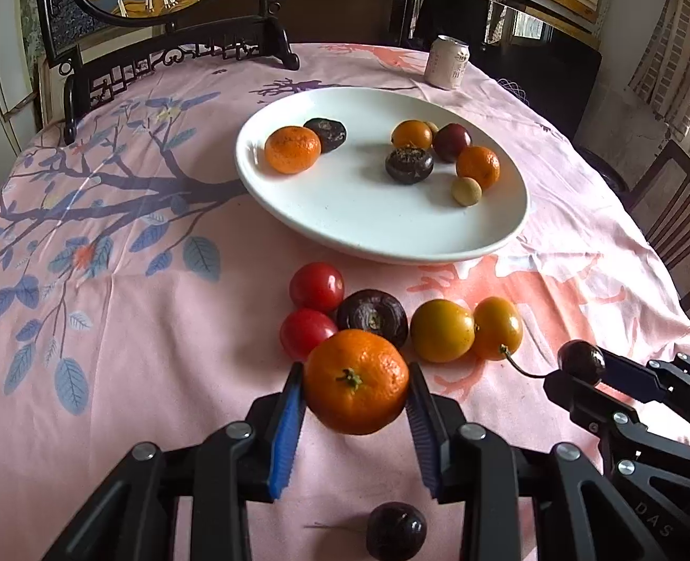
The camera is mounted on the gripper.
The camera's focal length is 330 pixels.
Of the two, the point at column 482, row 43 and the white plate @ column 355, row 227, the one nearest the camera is the white plate @ column 355, row 227.
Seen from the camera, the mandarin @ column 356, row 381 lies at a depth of 100 mm.
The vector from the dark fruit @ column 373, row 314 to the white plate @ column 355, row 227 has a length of 77 mm.
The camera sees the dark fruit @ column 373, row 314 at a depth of 178 mm.
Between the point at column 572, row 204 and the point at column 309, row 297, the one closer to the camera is the point at column 309, row 297.
